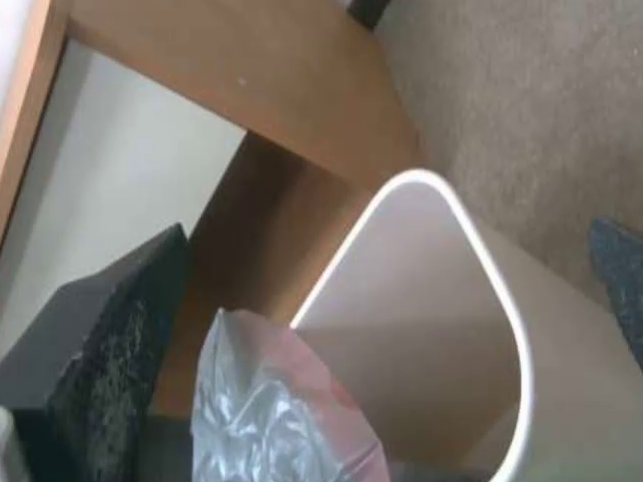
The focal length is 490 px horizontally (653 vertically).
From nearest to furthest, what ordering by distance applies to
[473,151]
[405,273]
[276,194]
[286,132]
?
[405,273]
[286,132]
[473,151]
[276,194]

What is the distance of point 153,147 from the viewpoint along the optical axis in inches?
16.74

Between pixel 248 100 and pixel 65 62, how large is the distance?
0.144m

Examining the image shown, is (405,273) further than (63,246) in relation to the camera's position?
No

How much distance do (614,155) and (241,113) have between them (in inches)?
14.35

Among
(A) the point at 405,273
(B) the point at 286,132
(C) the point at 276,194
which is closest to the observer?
(A) the point at 405,273

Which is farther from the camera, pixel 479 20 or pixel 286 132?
pixel 479 20

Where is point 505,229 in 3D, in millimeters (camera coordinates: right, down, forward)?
(210, -10, 540)

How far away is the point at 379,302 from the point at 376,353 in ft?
0.161

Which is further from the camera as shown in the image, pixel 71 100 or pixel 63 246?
pixel 63 246

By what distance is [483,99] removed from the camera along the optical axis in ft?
1.945

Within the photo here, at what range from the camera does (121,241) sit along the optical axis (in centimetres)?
48.0

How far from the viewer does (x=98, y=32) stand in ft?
1.162

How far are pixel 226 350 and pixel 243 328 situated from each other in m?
0.018

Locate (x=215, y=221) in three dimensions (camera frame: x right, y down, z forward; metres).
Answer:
(-0.192, -0.028, 0.889)

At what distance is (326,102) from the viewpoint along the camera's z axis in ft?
1.789

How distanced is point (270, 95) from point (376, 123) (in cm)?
17.6

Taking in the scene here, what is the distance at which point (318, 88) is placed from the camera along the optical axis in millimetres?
546

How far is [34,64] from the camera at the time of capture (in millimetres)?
336

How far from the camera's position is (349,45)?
68.5 cm

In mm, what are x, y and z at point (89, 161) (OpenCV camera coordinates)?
(-195, -51, 416)

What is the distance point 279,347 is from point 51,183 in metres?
0.228

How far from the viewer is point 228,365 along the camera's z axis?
1.219ft
